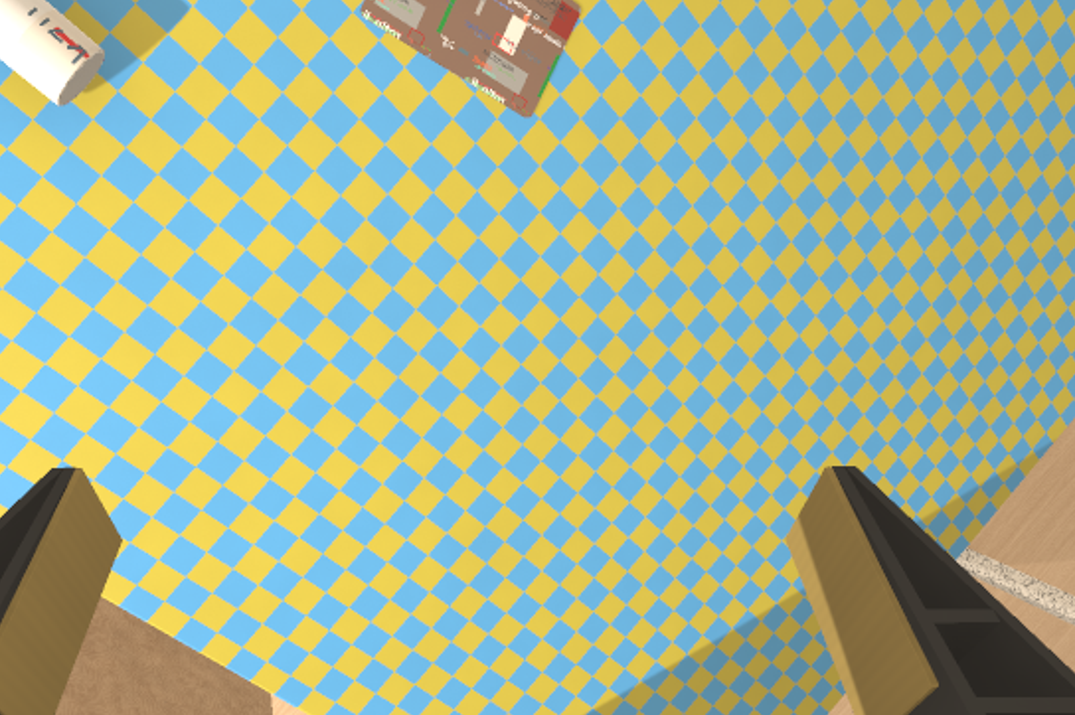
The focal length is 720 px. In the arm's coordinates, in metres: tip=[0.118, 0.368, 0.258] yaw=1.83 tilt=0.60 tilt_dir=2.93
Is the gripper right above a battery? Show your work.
Battery: pixel (10, 20)
Spot straight below the gripper: (299, 306)
Gap right in the picture ≈ -0.091 m
Gap up in the picture ≈ 0.103 m
Picture right, in the arm's axes = (cos(yaw), sin(yaw)) = (cos(1.83), sin(1.83)) = (-0.256, 0.967)
Picture up, in the arm's axes = (-sin(yaw), cos(yaw)) = (-0.967, -0.256)
Move = gap right · picture right + gap up · picture up = -0.091 · (-0.256, 0.967) + 0.103 · (-0.967, -0.256) = (-0.076, -0.114) m
Goal = tip + move = (0.118, 0.368) + (-0.076, -0.114) = (0.042, 0.254) m
Distance to move = √((-0.076)² + (-0.114)²) = 0.137 m
Lined up (within 0.02 m)? 0.137 ≥ 0.02, so no
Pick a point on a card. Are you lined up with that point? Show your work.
Card: pixel (471, 8)
Spot straight below the gripper: (299, 306)
Gap right in the picture ≈ 0.079 m
Gap up in the picture ≈ 0.124 m
Picture right, in the arm's axes = (cos(yaw), sin(yaw)) = (cos(1.83), sin(1.83)) = (-0.256, 0.967)
Picture up, in the arm's axes = (-sin(yaw), cos(yaw)) = (-0.967, -0.256)
Move = gap right · picture right + gap up · picture up = 0.079 · (-0.256, 0.967) + 0.124 · (-0.967, -0.256) = (-0.140, 0.045) m
Goal = tip + move = (0.118, 0.368) + (-0.140, 0.045) = (-0.022, 0.413) m
Distance to move = √((-0.140)² + 0.045²) = 0.147 m
Lined up (within 0.02 m)? 0.147 ≥ 0.02, so no
